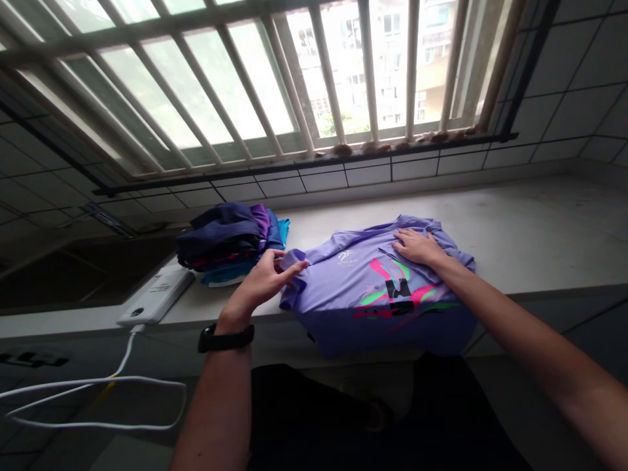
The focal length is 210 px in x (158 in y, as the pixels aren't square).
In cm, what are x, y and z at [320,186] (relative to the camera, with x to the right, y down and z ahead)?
(2.8, -22.4, 72.5)

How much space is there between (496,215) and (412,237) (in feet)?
0.885

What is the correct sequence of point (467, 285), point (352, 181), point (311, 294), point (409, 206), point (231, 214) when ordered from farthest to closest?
point (352, 181) → point (409, 206) → point (231, 214) → point (311, 294) → point (467, 285)

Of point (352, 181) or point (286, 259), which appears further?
point (352, 181)

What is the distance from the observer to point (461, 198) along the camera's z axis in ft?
1.859

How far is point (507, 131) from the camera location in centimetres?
51.0

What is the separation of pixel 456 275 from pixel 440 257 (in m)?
0.055

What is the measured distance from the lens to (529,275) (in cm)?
30.5

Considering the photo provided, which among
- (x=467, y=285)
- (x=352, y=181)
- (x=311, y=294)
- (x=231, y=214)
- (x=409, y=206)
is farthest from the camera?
(x=352, y=181)

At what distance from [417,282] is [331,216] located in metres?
0.415

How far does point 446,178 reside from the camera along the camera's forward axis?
0.637 meters

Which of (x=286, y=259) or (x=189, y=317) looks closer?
(x=286, y=259)

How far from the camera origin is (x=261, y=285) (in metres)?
0.303

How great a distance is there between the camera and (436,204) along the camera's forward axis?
57.3 centimetres

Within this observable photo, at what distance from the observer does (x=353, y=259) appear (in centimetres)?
44.9

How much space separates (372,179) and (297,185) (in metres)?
0.256

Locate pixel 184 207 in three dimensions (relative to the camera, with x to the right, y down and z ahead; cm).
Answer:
(-46.2, -13.1, 85.6)

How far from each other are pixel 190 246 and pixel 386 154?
60.4cm

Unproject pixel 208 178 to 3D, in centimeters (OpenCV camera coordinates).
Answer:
(-33.4, -24.4, 75.2)

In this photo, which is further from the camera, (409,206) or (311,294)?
(409,206)

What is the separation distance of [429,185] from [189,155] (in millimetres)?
802

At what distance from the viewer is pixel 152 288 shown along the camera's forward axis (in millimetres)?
499

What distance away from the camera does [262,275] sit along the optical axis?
0.319m
